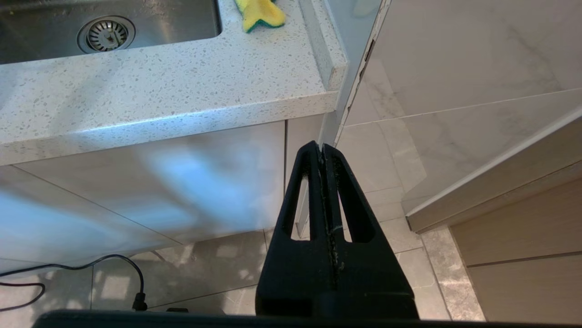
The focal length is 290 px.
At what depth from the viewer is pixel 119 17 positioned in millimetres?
622

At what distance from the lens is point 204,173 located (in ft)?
1.53

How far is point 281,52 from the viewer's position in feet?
1.07

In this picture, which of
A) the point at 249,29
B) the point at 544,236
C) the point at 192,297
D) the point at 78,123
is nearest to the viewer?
the point at 78,123

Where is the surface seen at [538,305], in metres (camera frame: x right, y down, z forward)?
(0.685, 0.393, 0.815)

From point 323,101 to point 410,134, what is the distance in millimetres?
161

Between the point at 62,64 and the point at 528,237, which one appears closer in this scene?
the point at 62,64

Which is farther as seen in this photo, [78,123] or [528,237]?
[528,237]

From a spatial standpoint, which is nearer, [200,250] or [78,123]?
[78,123]

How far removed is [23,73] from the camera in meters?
0.30

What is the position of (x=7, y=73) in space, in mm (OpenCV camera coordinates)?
(-301, -97, 305)

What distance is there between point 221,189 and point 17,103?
313mm

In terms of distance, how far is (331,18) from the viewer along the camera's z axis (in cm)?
28.4

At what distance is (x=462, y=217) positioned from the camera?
2.733 feet

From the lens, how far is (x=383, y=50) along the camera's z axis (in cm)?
23.9

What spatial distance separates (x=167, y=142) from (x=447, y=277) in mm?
1030

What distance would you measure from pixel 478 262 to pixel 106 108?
1112 mm

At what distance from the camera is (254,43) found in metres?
0.33

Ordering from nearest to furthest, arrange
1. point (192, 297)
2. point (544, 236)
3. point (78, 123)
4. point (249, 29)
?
point (78, 123)
point (249, 29)
point (544, 236)
point (192, 297)

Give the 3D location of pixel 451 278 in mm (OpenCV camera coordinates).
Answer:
(543, 390, 1005)

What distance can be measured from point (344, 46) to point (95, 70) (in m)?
0.26

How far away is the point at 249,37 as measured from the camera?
333 millimetres

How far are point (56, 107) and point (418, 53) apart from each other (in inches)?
13.79
